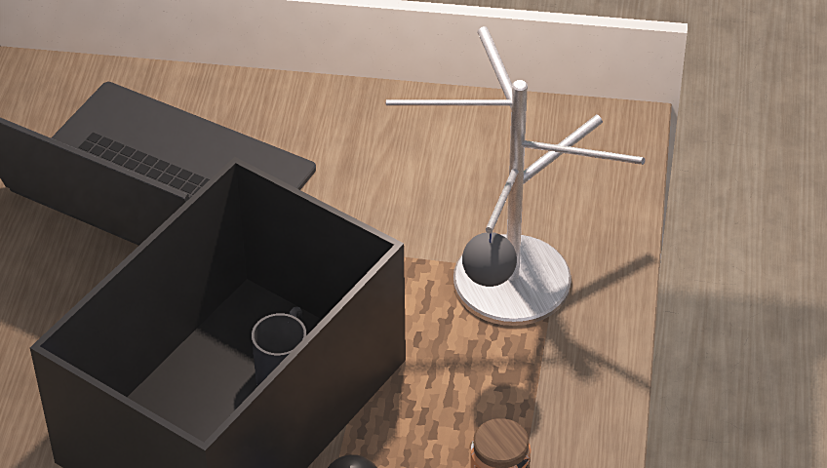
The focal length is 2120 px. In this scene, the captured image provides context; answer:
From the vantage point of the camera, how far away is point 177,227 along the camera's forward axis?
2594mm

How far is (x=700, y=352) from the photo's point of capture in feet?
12.051

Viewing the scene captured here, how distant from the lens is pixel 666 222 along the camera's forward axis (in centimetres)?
388.5

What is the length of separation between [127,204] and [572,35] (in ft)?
2.234

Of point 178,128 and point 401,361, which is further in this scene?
point 178,128

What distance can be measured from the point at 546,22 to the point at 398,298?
21.64 inches

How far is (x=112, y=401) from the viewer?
240.0 cm

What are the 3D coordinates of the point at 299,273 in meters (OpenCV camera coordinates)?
(-0.146, 0.051, 2.718)

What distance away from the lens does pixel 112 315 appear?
2553 millimetres

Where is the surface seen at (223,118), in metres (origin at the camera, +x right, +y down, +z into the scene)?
(-0.270, -0.165, 3.019)

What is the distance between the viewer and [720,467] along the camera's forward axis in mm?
3504

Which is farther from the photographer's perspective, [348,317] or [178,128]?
[178,128]

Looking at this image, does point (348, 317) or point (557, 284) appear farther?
point (557, 284)

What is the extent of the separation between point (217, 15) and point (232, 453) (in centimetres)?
84.3

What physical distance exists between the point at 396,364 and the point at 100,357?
37.8 centimetres

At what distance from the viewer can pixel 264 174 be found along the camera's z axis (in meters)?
2.632

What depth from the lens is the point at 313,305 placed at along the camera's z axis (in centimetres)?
274.7
